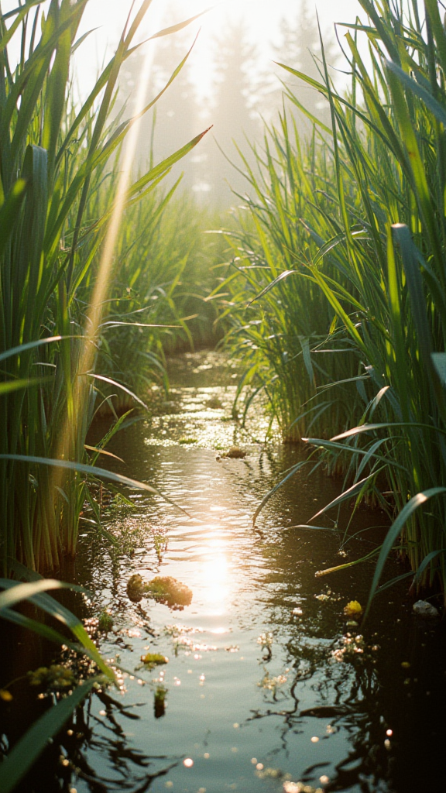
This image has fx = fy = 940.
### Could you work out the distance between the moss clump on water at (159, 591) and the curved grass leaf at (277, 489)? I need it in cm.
Somewhere around 34.4 cm.

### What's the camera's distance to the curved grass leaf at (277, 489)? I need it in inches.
82.7 in, roughly.

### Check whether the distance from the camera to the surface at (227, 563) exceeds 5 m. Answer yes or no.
No.

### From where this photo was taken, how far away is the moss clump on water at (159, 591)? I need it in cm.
Roughly 208.6 cm from the viewpoint.

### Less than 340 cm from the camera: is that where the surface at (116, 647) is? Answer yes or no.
Yes.

